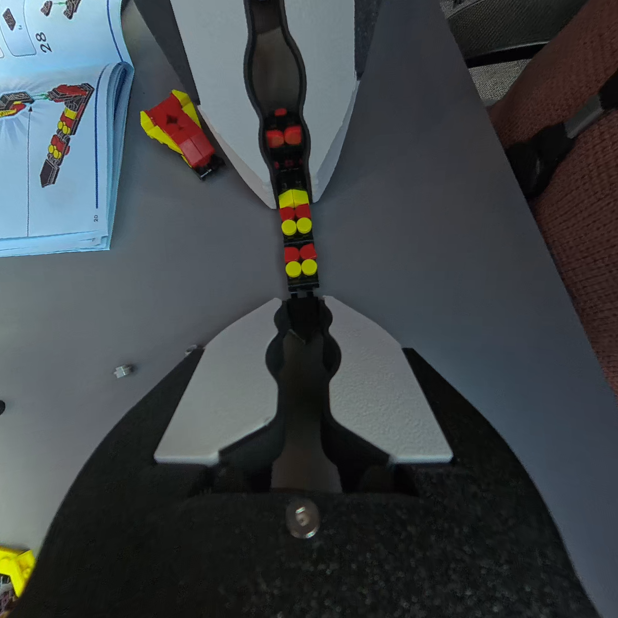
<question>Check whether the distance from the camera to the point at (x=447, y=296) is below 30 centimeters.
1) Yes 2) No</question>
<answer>1</answer>
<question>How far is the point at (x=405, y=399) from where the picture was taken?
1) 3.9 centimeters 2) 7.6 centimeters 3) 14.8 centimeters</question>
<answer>2</answer>
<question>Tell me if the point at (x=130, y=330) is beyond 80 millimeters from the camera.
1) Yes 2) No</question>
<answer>1</answer>
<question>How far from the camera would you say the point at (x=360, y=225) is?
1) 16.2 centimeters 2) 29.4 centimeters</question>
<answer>1</answer>
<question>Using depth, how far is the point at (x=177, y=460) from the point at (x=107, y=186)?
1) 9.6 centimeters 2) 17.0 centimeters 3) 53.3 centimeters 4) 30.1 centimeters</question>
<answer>2</answer>
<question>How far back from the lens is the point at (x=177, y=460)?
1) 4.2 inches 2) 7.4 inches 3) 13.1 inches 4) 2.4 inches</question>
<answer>4</answer>
